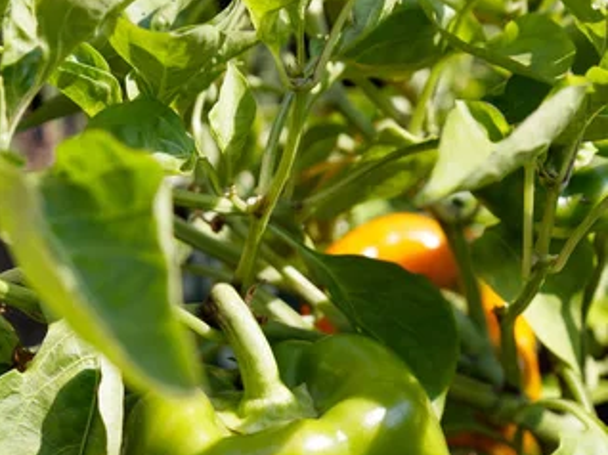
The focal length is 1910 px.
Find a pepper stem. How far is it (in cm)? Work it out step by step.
Position in the image: (253, 358)
Endpoints: (218, 283), (282, 417)
Size in the image = √((282 − 218)² + (417 − 283)²) = 148 px
Real size ≈ 3.8 cm
Distance from the camera = focal length × real size ÷ size in the image = 1910 × 3.8 ÷ 148 = 49.0 cm
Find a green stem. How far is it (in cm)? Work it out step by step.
Position in the image: (274, 192)
Endpoints: (239, 287), (308, 92)
Size in the image = √((308 − 239)² + (287 − 92)²) = 207 px
Real size ≈ 5.3 cm
Distance from the camera = focal length × real size ÷ size in the image = 1910 × 5.3 ÷ 207 = 48.9 cm
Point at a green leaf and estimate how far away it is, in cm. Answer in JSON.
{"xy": [56, 446], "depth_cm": 45.5}
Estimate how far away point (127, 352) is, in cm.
31.3
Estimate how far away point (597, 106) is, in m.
0.452
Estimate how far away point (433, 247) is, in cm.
67.1
